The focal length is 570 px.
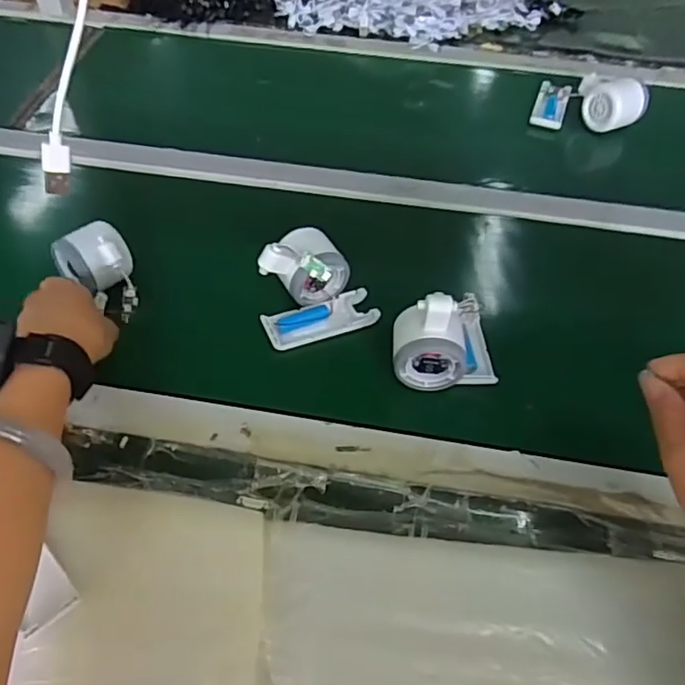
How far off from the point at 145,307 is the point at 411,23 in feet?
2.00

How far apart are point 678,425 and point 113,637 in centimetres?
36.0

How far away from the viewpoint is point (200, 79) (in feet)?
2.68

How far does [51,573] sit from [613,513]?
397 mm

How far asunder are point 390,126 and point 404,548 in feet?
1.97

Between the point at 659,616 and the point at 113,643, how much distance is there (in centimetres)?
35.2

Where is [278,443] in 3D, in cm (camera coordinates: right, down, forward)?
(-5.2, 8.0, 44.8)

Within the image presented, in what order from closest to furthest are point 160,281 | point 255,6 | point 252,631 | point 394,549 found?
point 252,631, point 394,549, point 160,281, point 255,6

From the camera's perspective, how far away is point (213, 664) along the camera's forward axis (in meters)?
0.34

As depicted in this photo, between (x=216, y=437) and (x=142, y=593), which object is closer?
(x=142, y=593)

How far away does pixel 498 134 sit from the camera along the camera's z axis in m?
0.80

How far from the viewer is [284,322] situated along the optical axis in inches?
20.61

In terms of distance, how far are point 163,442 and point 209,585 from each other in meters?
0.12

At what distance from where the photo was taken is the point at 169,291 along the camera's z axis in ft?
2.02

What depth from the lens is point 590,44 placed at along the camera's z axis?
3.121 ft

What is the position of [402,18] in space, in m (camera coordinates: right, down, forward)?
(0.085, -0.483, 0.890)

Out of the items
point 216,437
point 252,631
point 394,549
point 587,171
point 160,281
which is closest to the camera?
point 252,631

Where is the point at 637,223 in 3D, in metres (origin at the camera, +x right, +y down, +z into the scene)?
(0.332, -0.134, 0.692)

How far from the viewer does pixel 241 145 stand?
80.3 centimetres

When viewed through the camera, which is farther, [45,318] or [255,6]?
[255,6]

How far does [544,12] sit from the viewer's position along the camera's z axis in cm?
99.0

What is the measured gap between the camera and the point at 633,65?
91.4 cm

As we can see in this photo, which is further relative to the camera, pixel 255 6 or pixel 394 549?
pixel 255 6
